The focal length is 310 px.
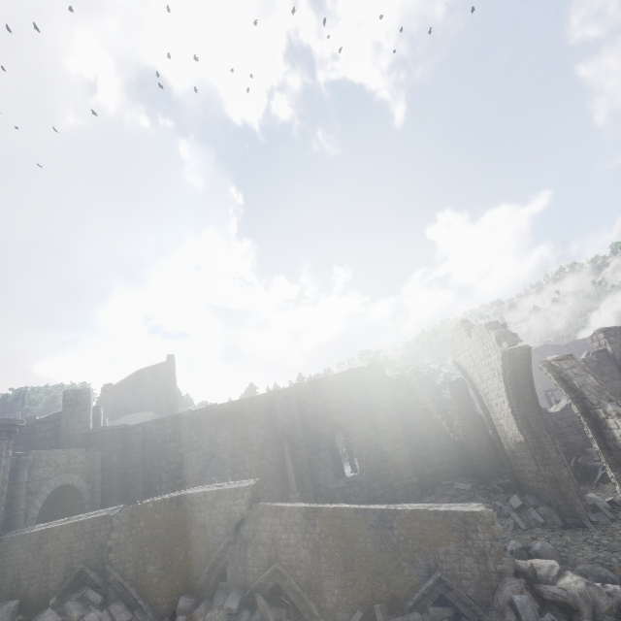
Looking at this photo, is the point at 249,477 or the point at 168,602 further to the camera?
the point at 249,477

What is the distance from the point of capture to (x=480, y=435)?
1622 centimetres

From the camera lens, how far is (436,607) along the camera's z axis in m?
7.14

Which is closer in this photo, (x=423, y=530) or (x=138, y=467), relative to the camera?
(x=423, y=530)

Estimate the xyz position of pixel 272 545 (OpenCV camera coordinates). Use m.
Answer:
(-1.02, 6.27, 8.27)

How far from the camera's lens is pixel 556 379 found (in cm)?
879

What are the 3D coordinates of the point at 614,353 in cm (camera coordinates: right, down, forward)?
(1744, 247, 1780)

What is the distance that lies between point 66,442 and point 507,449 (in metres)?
22.6

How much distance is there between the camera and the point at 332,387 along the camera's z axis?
18938mm

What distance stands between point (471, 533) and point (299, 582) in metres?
4.47

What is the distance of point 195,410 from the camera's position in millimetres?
19344

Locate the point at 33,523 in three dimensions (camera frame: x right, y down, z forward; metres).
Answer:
(-11.40, 8.77, 12.78)

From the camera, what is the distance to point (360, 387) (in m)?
18.8

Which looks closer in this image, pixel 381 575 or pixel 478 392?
pixel 381 575

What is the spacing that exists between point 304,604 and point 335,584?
2.98 feet

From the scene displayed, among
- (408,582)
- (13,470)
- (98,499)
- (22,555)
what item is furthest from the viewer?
(98,499)

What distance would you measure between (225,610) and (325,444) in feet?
35.2

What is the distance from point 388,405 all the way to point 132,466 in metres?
15.5

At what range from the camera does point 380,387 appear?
18.4m

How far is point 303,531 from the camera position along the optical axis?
8.26 meters

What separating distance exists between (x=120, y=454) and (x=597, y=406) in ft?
72.3

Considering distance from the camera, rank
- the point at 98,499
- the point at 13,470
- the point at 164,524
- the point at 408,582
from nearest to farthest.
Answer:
the point at 408,582, the point at 164,524, the point at 13,470, the point at 98,499

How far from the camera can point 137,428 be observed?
19094 mm
